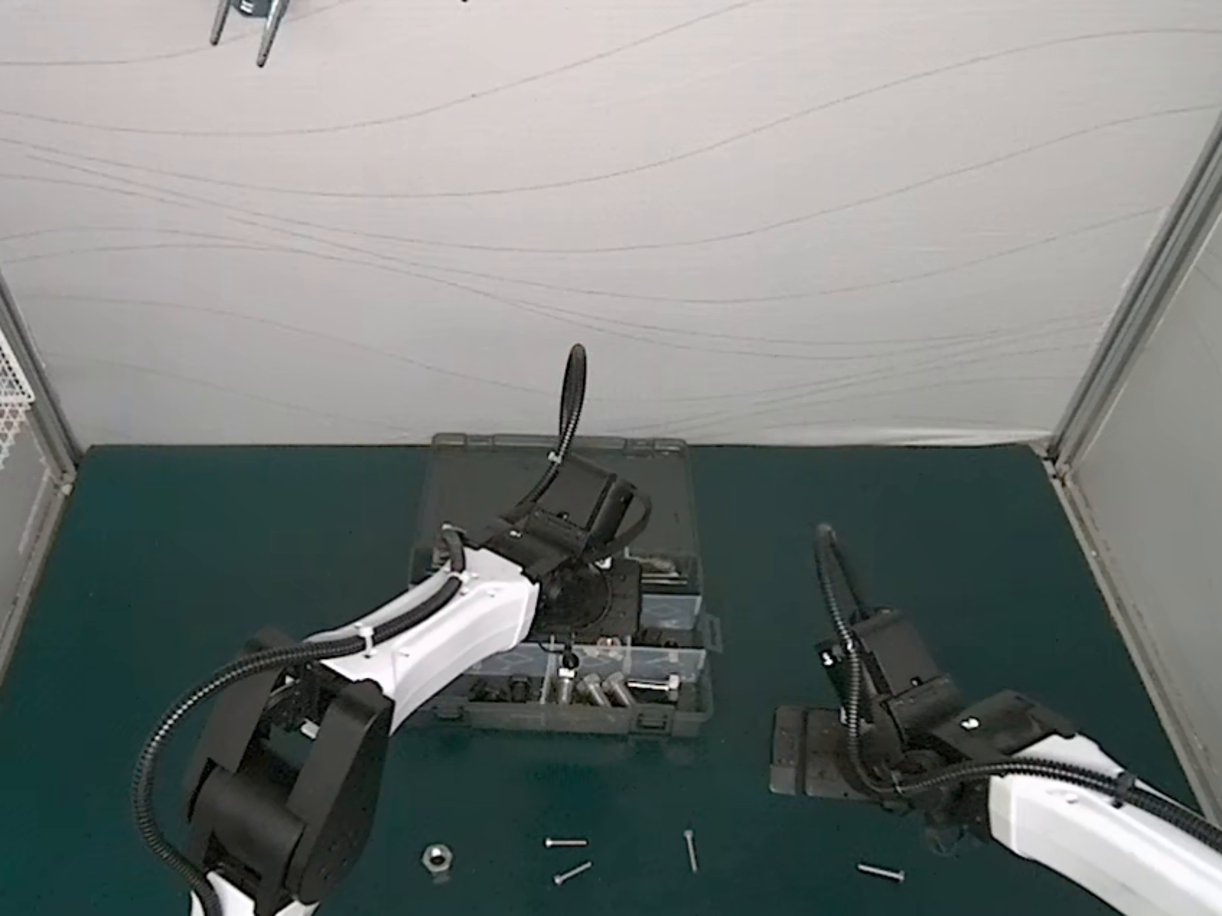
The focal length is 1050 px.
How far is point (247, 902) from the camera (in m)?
0.58
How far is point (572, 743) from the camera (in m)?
1.02
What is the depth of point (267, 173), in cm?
100.2
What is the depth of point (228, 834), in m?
0.57
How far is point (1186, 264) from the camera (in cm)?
106.2
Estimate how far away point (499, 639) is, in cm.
68.2
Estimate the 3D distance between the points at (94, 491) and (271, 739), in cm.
72.2
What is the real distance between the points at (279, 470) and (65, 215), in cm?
35.3
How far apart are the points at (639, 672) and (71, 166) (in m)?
0.73
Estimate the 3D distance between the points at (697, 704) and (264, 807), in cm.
54.2
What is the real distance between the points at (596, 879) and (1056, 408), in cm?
80.0
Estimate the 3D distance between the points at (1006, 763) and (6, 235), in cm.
101.3
